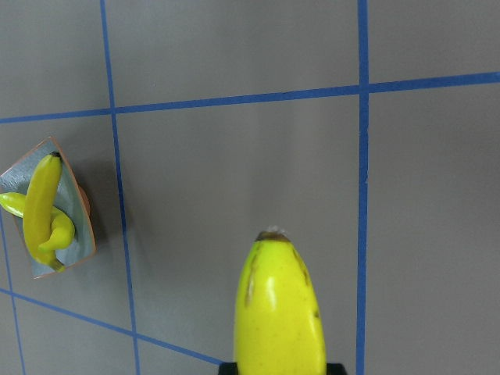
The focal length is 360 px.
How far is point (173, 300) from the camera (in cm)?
59.3
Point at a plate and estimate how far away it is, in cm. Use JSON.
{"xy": [78, 216], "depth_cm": 60.9}
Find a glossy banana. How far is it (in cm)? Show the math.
Position in the image: (280, 312)
Endpoints: (236, 303), (317, 303)
Size in the image = 317 - 236 = 81 px
Physical size: about 3.4 cm
Distance = focal length * physical size / size in the image = 360 * 3.4 / 81 = 15.1 cm
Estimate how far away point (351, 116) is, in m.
0.409
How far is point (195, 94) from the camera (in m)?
0.507
